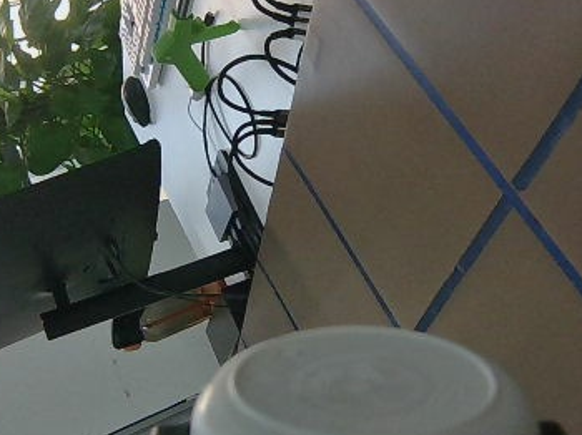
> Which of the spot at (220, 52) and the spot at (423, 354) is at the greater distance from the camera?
the spot at (220, 52)
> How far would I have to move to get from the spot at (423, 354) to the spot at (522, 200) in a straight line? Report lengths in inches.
14.1 inches
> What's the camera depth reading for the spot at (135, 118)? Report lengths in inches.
60.7 inches
